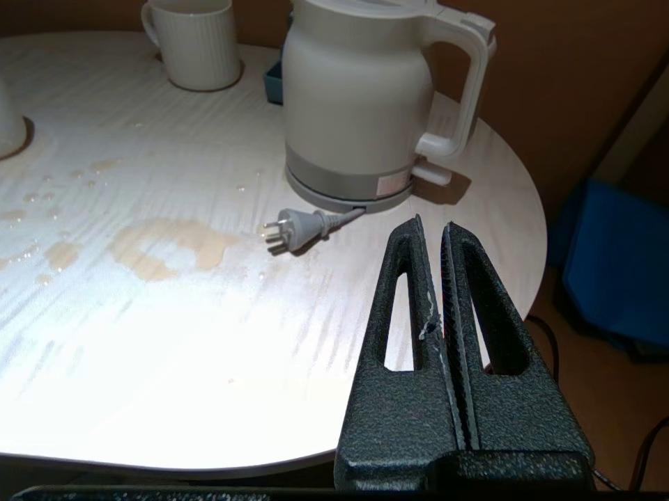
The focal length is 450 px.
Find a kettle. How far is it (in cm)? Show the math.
Pixel: (366, 104)
Endpoints: (283, 106), (477, 106)
Span in pixels = 477 − 283 = 194 px
Real span ≈ 17.1 cm
Depth = focal length × real span ÷ span in pixels = 450 × 17.1 ÷ 194 = 39.7 cm
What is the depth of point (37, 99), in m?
0.525
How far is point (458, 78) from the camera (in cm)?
74.1
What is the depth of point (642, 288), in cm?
71.9
